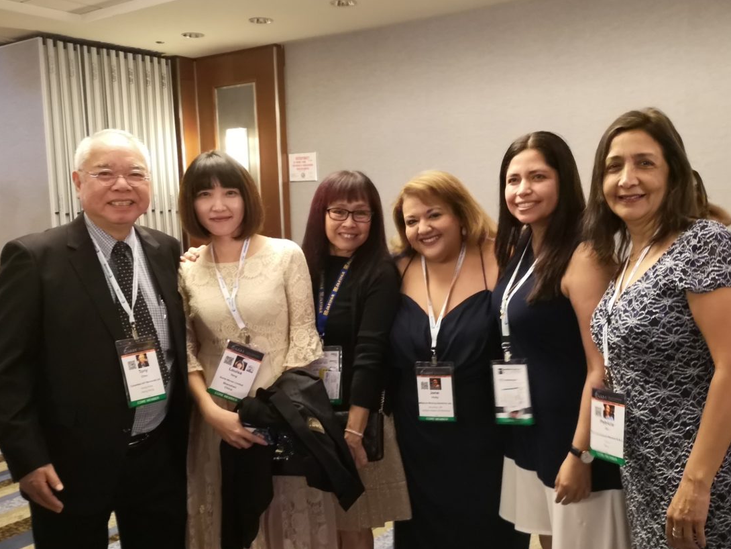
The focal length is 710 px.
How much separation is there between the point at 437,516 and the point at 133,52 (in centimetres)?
618

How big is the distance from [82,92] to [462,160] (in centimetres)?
357

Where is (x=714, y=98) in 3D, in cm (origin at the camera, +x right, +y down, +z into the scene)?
(227, -114, 455)

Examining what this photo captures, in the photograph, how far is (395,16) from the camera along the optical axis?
5671 millimetres

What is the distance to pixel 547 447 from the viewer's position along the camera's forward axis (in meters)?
1.78

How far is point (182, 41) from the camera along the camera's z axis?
21.4 ft

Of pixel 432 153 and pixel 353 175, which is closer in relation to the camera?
pixel 353 175

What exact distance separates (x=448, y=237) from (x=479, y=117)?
12.3 ft

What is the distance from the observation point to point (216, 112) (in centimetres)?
718

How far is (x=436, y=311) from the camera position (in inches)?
80.0

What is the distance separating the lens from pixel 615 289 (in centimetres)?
160

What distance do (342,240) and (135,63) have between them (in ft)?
18.6

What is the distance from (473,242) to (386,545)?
5.52ft

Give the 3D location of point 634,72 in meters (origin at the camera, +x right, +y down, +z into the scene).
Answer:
(1.85, -1.39, 4.85)

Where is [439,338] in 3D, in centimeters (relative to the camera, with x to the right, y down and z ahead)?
(21, 18, 199)

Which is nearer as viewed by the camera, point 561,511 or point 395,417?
point 561,511

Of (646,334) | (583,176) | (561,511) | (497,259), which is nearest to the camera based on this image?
(646,334)

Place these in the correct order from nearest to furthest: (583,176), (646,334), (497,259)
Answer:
1. (646,334)
2. (497,259)
3. (583,176)

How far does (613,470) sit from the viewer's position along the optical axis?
5.63ft

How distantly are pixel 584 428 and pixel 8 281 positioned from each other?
4.68ft

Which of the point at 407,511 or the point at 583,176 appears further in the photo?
the point at 583,176

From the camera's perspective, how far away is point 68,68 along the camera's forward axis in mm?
6545

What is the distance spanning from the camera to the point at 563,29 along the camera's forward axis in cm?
514
